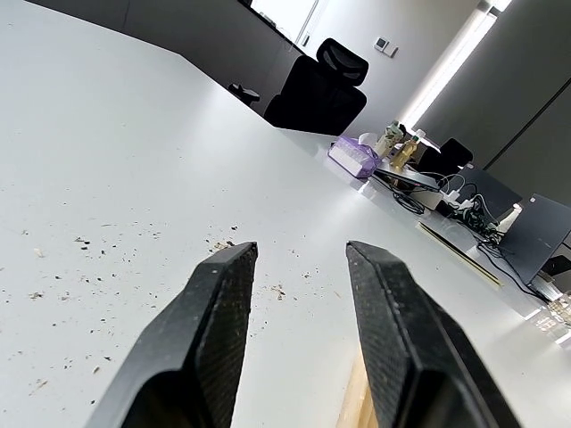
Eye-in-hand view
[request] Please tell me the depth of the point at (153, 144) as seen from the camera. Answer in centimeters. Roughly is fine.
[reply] 26 cm
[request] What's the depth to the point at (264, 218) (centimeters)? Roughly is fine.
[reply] 26 cm
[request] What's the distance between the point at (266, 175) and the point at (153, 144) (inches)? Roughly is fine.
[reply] 5 in
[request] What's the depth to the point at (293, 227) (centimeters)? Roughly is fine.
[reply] 28 cm
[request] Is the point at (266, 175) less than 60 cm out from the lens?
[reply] yes
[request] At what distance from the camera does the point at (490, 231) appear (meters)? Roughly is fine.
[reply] 1.20 m
